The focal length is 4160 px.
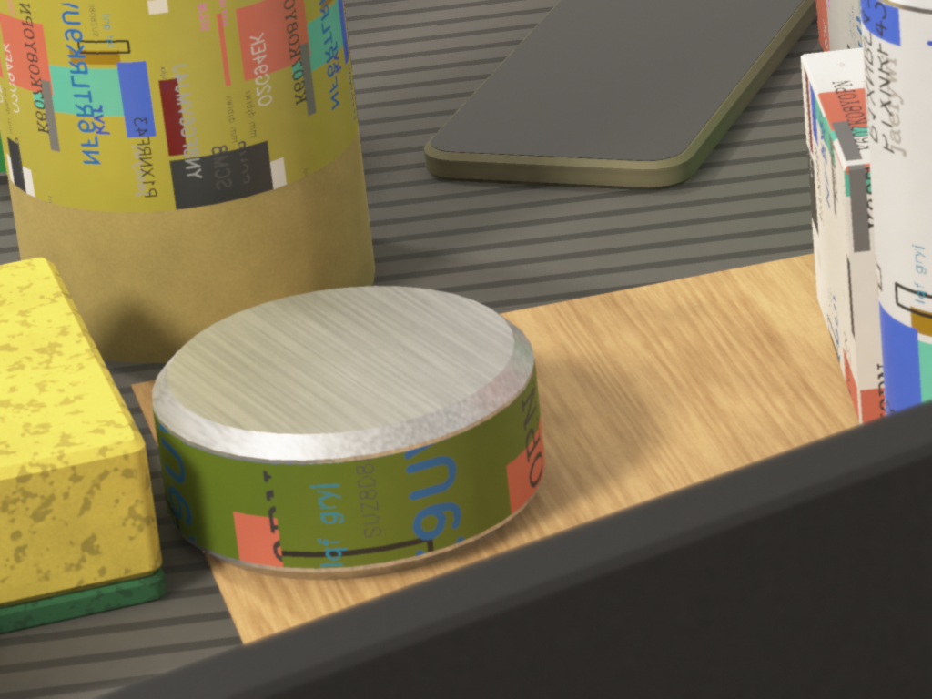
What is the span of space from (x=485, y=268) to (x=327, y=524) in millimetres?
170

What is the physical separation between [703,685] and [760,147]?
627 millimetres

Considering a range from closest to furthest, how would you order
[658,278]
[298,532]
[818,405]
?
[298,532]
[818,405]
[658,278]

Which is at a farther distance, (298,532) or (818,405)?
(818,405)

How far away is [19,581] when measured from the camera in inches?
34.87

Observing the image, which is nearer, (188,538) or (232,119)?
(188,538)

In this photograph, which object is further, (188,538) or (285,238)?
(285,238)

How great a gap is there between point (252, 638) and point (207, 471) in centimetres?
4.1

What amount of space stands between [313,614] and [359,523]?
0.071 ft

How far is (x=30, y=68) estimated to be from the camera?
39.02 inches

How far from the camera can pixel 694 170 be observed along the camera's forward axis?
108.4 cm

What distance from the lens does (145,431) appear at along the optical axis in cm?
97.6

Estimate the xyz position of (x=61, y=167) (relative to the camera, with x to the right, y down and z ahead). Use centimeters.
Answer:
(-9.7, -4.4, 99.8)

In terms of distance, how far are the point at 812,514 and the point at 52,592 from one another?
43.7 centimetres

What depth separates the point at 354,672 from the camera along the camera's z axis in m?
0.446

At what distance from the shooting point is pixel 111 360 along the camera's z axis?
1.015 m

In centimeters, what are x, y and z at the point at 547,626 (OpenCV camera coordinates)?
(0.9, 3.1, 45.9)

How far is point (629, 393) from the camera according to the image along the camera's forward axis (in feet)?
3.177

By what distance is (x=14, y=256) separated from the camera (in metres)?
1.082

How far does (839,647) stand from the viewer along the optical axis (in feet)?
1.612

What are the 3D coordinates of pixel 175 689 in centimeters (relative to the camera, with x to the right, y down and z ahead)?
(-3.1, 3.6, 43.9)

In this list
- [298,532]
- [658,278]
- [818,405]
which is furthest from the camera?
[658,278]

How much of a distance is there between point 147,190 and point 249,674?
1.829 ft
